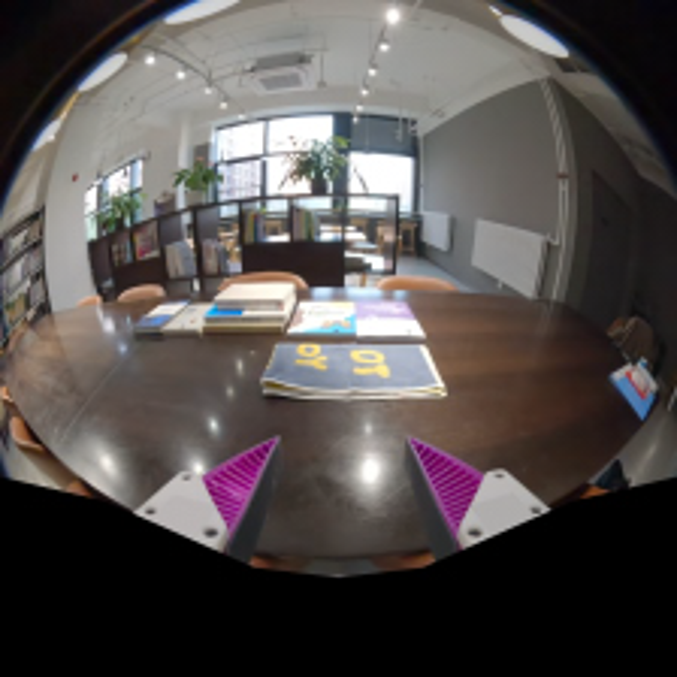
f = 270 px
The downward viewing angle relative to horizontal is 29 deg.
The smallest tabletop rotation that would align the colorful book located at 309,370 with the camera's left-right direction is 1 deg.
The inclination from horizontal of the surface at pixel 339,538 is 0 deg.
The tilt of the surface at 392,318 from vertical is 89 deg.
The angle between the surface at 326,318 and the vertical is 89 deg.
